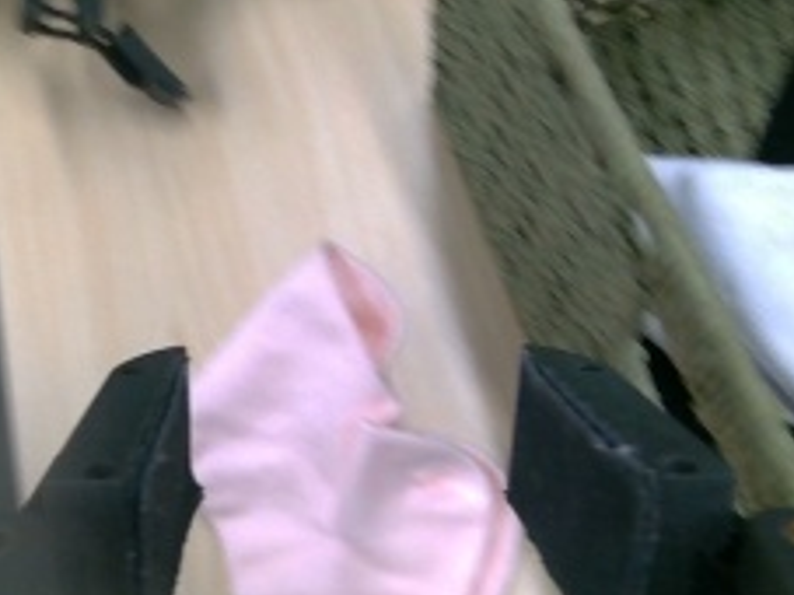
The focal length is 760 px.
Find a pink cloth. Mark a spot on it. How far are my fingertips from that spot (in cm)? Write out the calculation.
Where the fingertips would meet: pixel (345, 404), depth: about 11.2 cm
Pink cloth: pixel (355, 509), depth: about 25.9 cm
Forward = object depth - fingertip depth = 25.9 - 11.2 = 14.7 cm
Right of the fingertips: about 1.5 cm
Down from the fingertips: about 4.4 cm
Distance = sqrt(forward^2 + right^2 + down^2) = sqrt(14.7^2 + 1.5^2 + 4.4^2) = 15.4 cm
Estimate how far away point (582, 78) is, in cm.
16.6
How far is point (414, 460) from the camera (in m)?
0.262
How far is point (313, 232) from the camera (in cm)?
30.1
